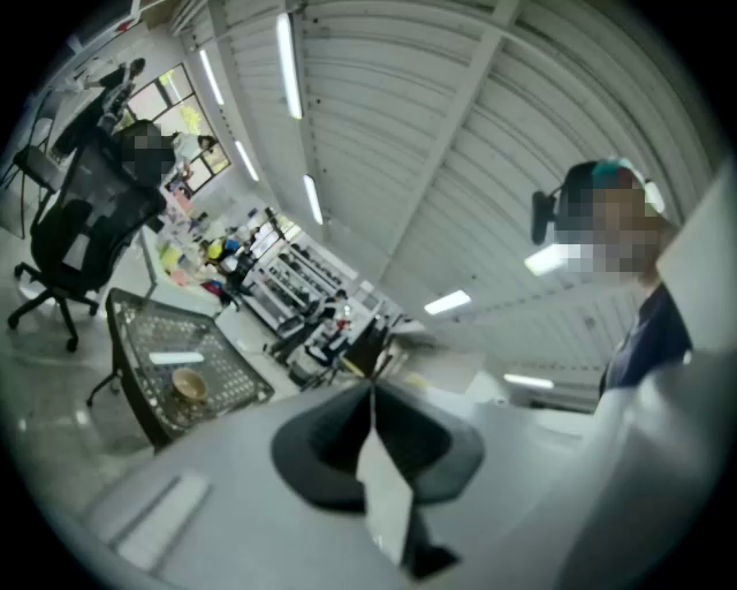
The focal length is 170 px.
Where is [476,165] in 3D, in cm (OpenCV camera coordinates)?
(93.0, -114.3, 118.0)

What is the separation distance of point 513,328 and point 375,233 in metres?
2.903

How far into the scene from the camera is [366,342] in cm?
488.7

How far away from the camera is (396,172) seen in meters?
1.776

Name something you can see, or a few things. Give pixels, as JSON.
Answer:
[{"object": "bowl", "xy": [188, 385]}]

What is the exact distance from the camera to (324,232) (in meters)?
4.222

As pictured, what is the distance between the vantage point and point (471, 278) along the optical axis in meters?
2.337

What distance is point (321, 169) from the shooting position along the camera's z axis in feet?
8.239

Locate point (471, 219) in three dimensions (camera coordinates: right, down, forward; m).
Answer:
(1.101, -0.823, 1.655)

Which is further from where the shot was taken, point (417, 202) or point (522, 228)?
point (417, 202)

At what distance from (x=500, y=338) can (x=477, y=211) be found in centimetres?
252.4

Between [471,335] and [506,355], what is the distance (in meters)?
0.879

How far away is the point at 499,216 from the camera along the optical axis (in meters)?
1.397

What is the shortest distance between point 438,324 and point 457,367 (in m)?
1.222

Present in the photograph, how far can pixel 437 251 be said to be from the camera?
241.3cm

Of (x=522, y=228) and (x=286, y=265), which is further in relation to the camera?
(x=286, y=265)

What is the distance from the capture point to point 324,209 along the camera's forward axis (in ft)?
11.411

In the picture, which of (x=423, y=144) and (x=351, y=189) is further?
(x=351, y=189)
